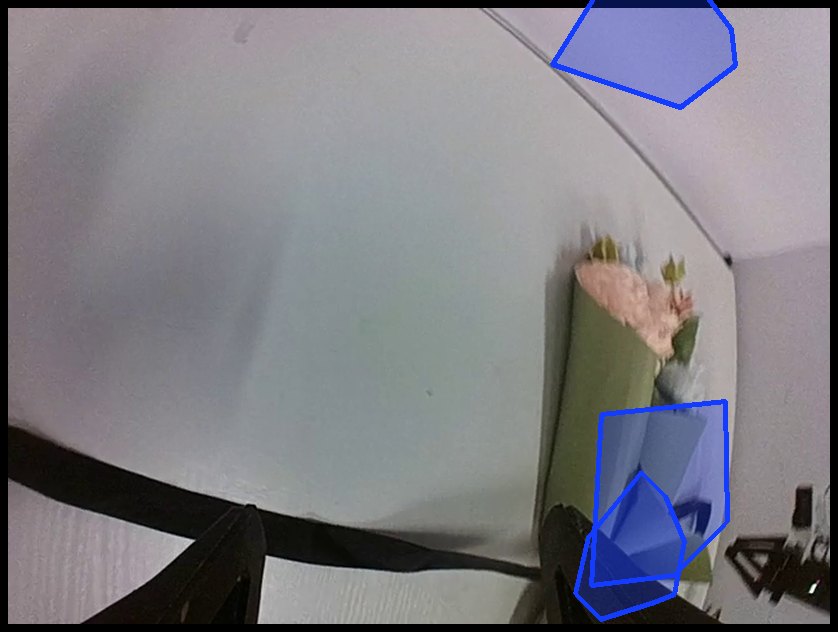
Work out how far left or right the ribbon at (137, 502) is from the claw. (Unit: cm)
13.1 centimetres left to line up with the ribbon at (137, 502).
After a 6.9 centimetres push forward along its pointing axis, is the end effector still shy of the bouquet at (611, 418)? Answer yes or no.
yes
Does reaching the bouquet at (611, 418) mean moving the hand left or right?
That's right.
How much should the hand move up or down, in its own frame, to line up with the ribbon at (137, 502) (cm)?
Jog 7.0 centimetres down.
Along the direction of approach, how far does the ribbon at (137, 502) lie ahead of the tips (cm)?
Around 4.9 centimetres forward.
